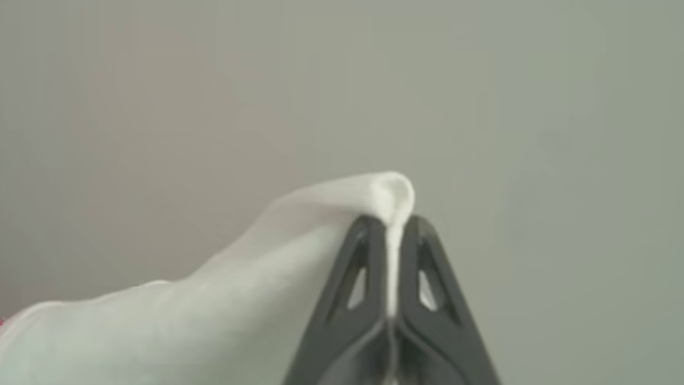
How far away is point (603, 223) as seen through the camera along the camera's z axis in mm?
281

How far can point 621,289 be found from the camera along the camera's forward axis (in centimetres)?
28.8

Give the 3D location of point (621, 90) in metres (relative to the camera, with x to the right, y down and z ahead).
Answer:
(0.126, -0.046, 0.262)

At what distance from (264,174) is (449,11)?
120 mm

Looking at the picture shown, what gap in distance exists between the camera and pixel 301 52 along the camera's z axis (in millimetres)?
284

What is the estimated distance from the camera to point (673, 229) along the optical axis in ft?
0.90

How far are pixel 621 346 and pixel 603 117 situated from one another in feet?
0.39

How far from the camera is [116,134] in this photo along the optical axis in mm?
321

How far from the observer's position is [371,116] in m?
0.28

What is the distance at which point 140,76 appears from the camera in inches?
12.07

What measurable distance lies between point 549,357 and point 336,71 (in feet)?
0.60

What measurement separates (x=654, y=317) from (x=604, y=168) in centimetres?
8.1

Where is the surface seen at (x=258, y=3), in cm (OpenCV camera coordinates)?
(-3.9, -8.9, 28.2)

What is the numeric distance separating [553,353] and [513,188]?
92 millimetres

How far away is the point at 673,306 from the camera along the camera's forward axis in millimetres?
286

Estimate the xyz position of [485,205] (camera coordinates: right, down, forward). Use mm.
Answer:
(70, 6, 287)

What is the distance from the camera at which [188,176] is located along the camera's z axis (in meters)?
0.32

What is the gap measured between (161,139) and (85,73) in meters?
0.05
